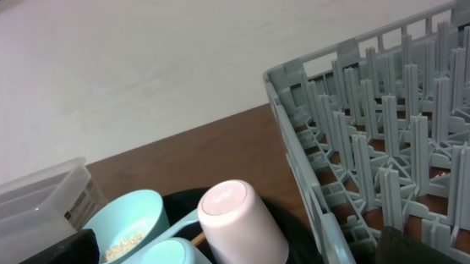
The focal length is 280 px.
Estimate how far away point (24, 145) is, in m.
0.659
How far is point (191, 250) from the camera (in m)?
0.213
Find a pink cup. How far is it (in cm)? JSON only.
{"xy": [248, 244], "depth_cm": 24.2}
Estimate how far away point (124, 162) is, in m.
0.620
